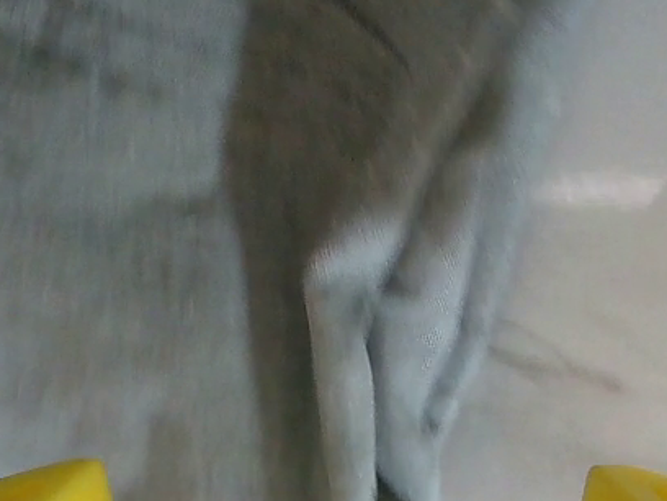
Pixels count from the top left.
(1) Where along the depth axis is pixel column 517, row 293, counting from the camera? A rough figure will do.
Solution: 12 centimetres
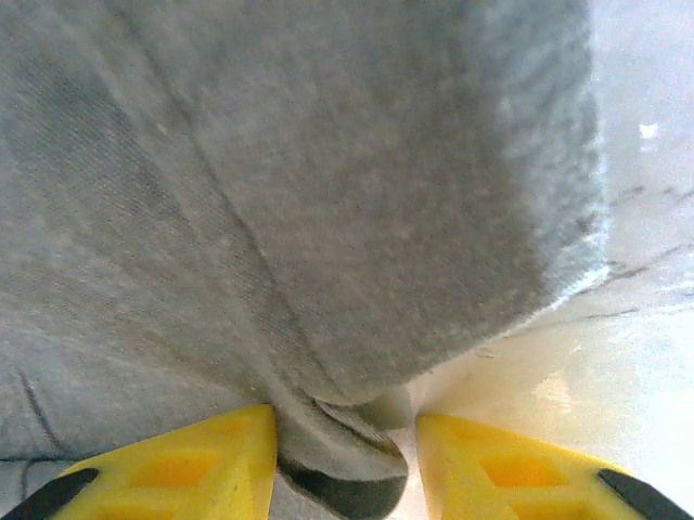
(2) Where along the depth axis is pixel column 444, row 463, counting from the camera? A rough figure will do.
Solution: 7 centimetres
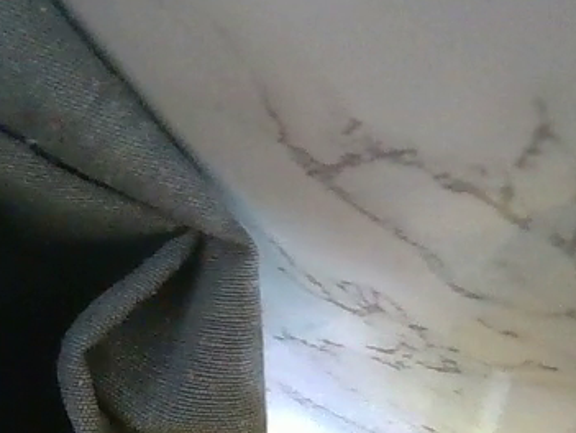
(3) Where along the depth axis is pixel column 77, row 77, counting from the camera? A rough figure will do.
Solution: 8 centimetres
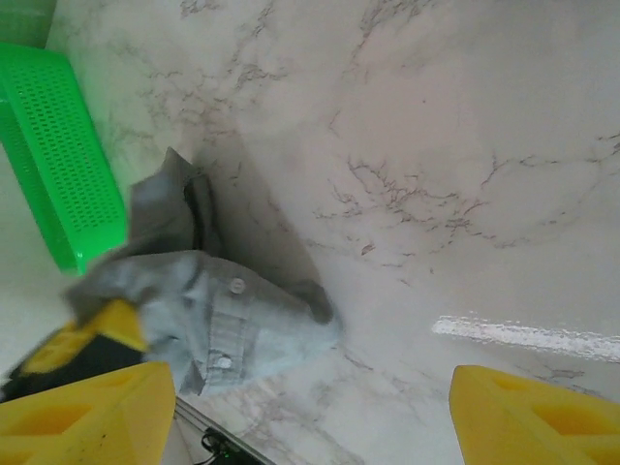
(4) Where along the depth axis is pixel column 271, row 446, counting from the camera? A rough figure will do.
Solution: 51 centimetres
